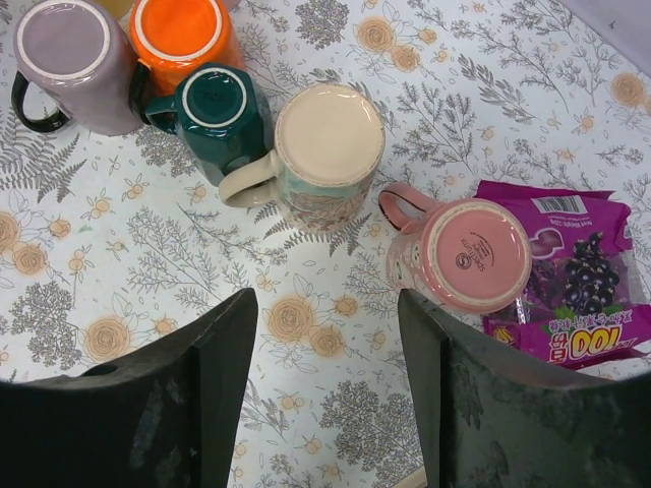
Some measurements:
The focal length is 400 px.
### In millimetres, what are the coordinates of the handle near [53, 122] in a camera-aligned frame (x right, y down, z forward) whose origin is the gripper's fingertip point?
(-260, -139, 224)

